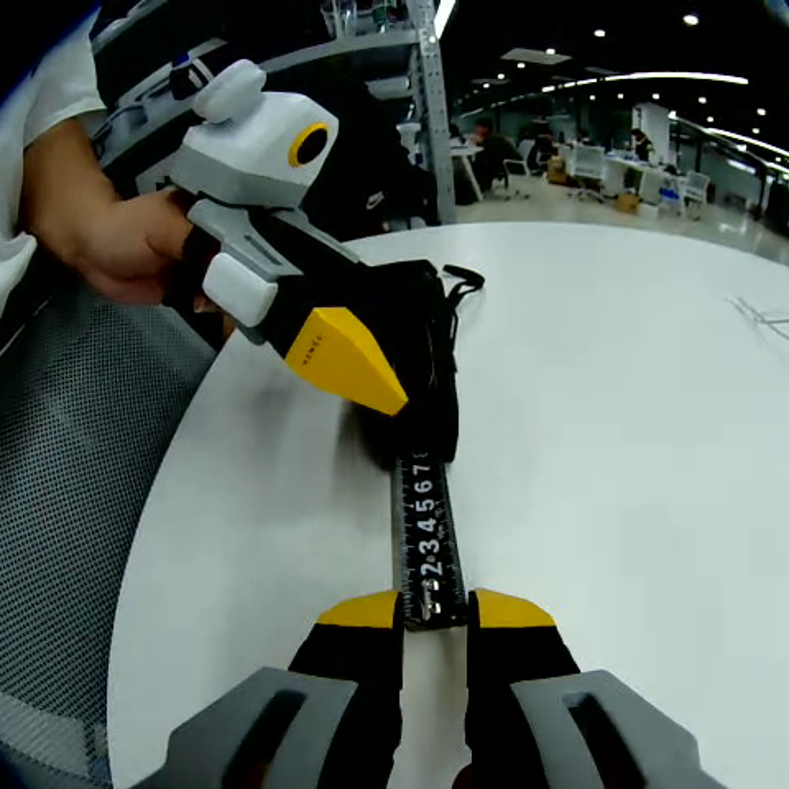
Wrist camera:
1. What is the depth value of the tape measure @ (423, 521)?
The depth is 0.141m.
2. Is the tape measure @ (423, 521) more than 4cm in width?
No
